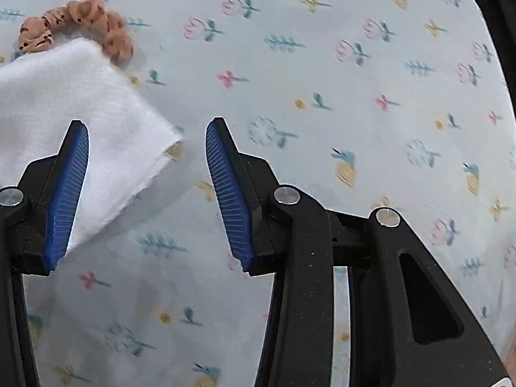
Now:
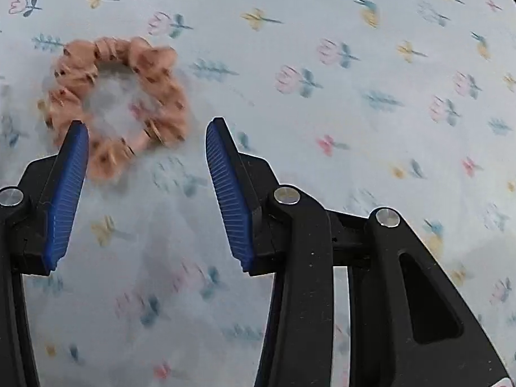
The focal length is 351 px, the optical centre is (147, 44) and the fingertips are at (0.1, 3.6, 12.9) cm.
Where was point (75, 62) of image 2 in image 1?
[32, 33]
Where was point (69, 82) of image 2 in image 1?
[31, 49]
